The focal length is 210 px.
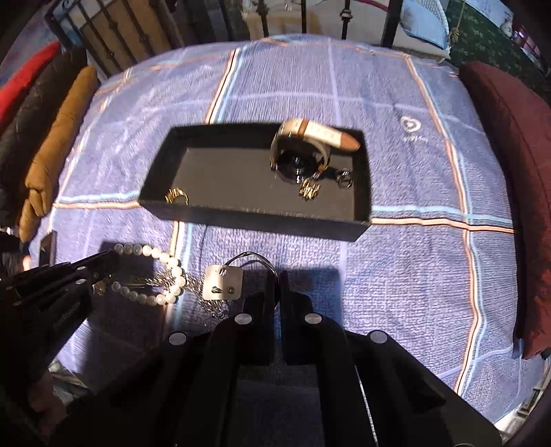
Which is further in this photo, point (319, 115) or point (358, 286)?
point (319, 115)

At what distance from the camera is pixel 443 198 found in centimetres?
17.4

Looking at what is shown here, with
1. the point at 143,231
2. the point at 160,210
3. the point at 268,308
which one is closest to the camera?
the point at 268,308

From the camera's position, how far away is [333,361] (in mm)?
56

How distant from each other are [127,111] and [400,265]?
46.5cm

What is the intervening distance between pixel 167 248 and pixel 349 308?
0.587ft

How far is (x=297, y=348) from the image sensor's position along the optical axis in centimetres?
7.1

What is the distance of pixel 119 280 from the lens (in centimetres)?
18.1

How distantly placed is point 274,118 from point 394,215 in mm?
174

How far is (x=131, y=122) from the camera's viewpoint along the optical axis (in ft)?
0.863

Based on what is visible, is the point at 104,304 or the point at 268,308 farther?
the point at 104,304

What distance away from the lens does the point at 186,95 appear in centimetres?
26.7

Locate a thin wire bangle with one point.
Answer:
(255, 258)

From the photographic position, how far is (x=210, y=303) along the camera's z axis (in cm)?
17.1

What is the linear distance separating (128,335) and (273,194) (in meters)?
0.214

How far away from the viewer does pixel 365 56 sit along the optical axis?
25.9 cm

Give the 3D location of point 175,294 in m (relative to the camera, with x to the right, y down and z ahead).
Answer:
(-0.091, 0.067, 0.172)

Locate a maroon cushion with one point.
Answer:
[510,172]

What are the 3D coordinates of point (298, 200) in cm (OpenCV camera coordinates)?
(2.3, -2.1, 19.8)

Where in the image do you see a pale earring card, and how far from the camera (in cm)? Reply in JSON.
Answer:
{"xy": [222, 283], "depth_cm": 17.3}
